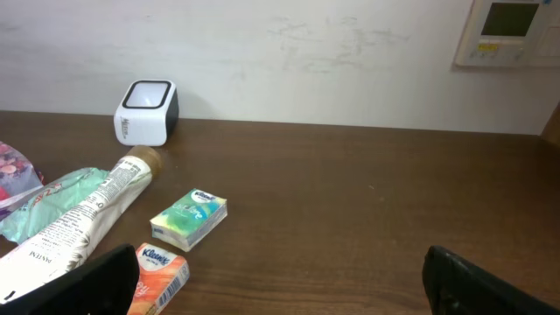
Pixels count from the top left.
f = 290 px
**Question:** If the camera were pointing due north, would the orange pack located at 164,267 be east or west of the white tube?
A) east
B) west
**Answer:** A

**Question:** In the camera image, which way should you move to go from the orange pack located at 164,267 toward the white tube, right or left?
A) left
B) right
**Answer:** A

**Question:** Panning which way, left or right, would be a mistake if you want the green tissue pack located at 181,226 centred in the shot?
A) right
B) left
**Answer:** A

